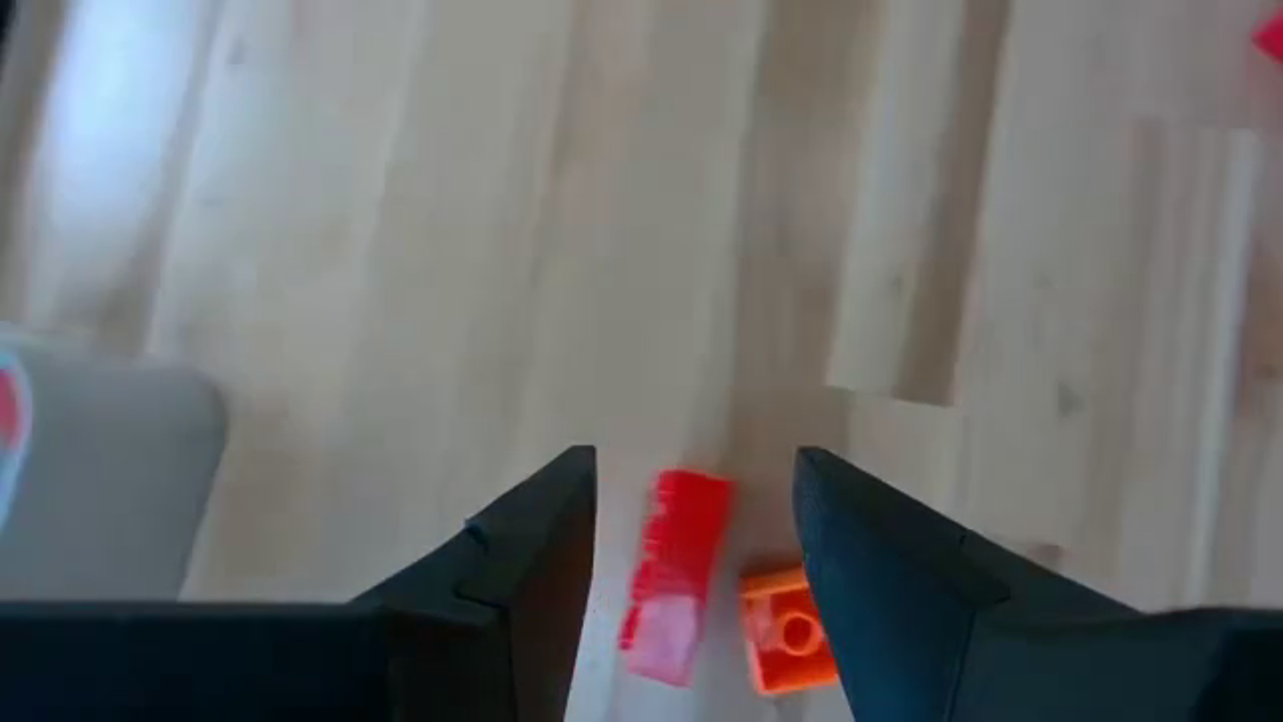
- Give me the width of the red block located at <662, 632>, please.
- around 2.4 centimetres
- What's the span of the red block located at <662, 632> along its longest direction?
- around 6.8 centimetres
